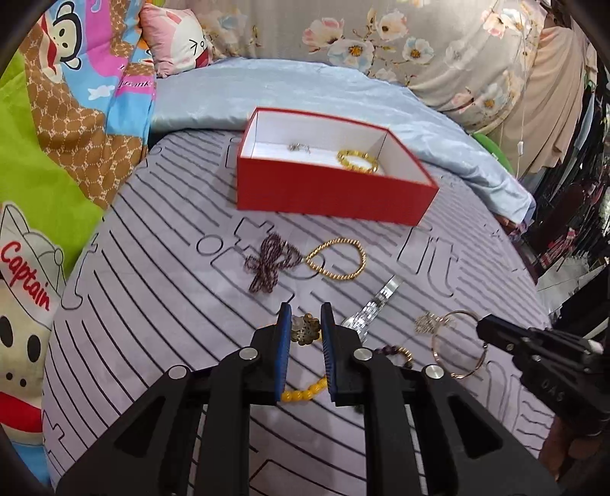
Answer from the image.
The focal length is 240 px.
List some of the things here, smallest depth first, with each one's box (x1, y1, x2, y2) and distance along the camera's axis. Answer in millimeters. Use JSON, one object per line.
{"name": "dark bead bracelet", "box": [374, 345, 413, 369], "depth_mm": 172}
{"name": "silver wristwatch", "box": [341, 275, 402, 343], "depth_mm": 188}
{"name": "red box", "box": [237, 108, 438, 225], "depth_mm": 207}
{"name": "thin gold bangle", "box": [303, 238, 366, 281], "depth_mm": 220}
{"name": "thin gold bangle", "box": [337, 150, 379, 174], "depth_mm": 368}
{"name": "light blue blanket", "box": [151, 59, 533, 224], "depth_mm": 418}

